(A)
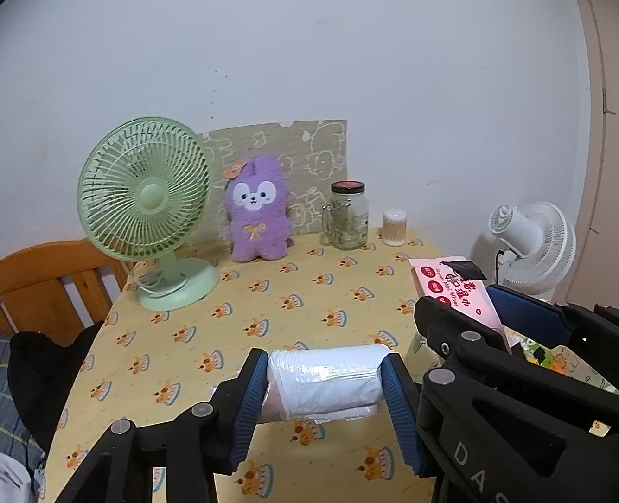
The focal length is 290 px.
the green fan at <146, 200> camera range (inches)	13
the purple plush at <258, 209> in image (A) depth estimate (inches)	22
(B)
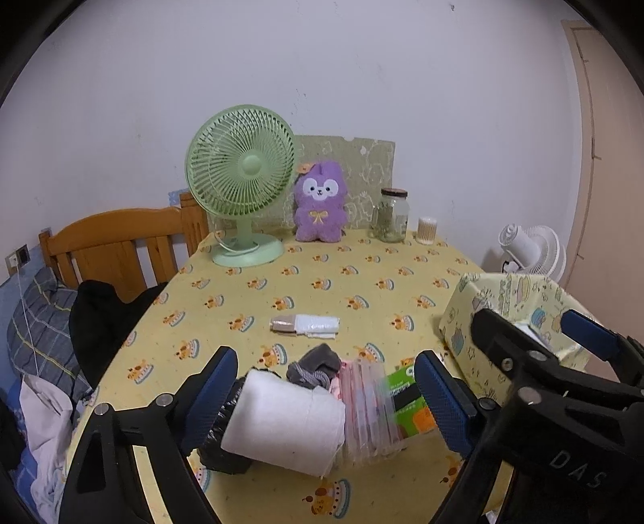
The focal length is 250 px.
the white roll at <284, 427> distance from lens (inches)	7
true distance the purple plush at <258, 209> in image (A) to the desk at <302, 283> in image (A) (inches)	7
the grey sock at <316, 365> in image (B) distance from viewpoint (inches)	9
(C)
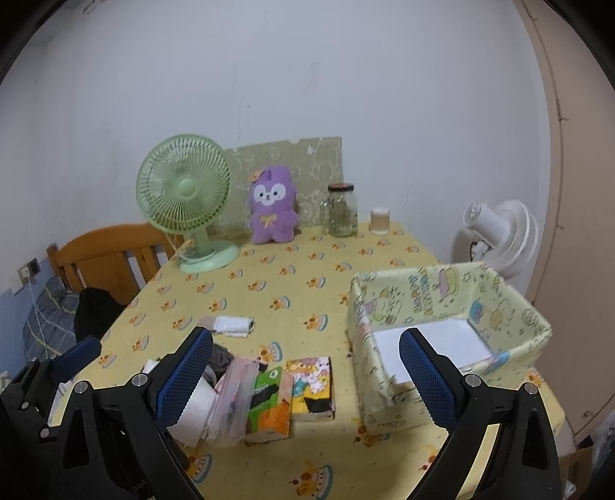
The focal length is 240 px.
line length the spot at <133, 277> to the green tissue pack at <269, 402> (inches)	36
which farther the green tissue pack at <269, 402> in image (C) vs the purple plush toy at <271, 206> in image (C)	purple plush toy
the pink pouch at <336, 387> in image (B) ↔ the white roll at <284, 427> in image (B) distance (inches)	3
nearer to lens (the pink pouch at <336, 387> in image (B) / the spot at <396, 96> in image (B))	pink pouch at <336, 387> in image (B)
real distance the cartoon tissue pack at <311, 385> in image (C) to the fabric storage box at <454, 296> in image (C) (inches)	8
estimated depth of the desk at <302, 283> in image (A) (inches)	20
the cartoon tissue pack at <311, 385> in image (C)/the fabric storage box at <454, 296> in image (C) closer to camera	cartoon tissue pack
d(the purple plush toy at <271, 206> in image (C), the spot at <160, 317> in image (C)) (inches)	15
